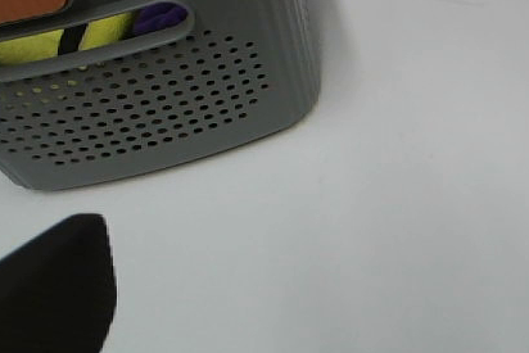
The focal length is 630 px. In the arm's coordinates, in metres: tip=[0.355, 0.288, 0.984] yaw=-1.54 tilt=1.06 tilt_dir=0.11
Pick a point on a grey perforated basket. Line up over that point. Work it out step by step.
Grey perforated basket: at (144, 60)
Going straight down, the gripper lands: below the picture
Offset right in the picture ≈ -0.133 m
Offset up in the picture ≈ 0.182 m
Picture right, in the arm's axes = (cos(yaw), sin(yaw)) = (cos(-1.54), sin(-1.54)) = (0.031, -1.000)
Picture up, in the arm's axes = (-sin(yaw), cos(yaw)) = (1.000, 0.031)
Move = offset right × picture right + offset up × picture up = -0.133 × (0.031, -1.000) + 0.182 × (1.000, 0.031) = (0.178, 0.139) m
Target = tip + move = (0.355, 0.288) + (0.178, 0.139) = (0.533, 0.427) m
Length of the move = √(0.178² + 0.139²) = 0.226 m
Lined up before moving (within 0.02 m)? 0.226 ≥ 0.02, so no
